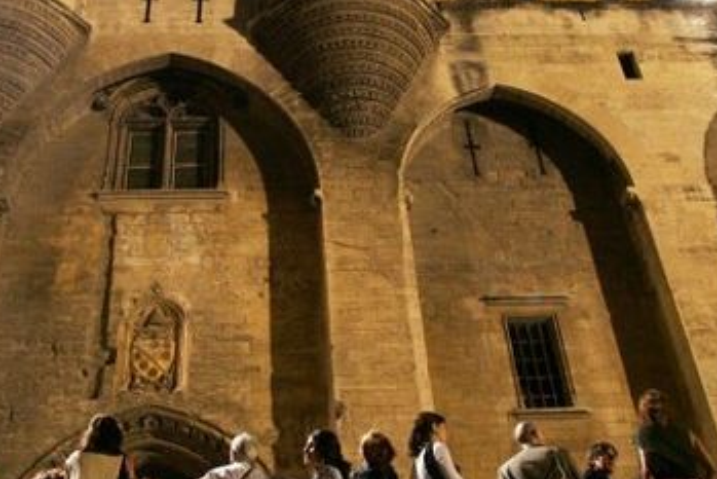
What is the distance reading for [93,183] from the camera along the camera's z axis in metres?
11.8

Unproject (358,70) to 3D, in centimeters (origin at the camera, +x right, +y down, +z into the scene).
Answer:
(-1, -214, 1198)

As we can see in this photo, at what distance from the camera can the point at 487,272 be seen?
11.5 m

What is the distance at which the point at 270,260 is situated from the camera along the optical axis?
11166 millimetres

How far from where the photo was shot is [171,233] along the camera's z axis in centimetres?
1126

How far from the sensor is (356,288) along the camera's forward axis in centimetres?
1027

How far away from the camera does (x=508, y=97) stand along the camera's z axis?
42.3ft

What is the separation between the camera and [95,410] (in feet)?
32.0

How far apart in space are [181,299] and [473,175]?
4300 millimetres

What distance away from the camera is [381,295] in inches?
403

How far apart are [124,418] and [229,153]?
407cm

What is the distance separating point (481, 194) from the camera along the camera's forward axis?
40.5 ft

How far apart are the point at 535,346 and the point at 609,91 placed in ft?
12.7

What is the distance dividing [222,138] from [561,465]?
321 inches

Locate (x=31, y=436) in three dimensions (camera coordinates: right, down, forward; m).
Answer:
(-3.46, 2.09, 9.54)

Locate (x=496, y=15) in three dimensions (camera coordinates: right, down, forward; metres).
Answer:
(1.94, -3.18, 13.62)

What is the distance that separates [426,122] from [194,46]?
338 cm

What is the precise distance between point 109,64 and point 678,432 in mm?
9274
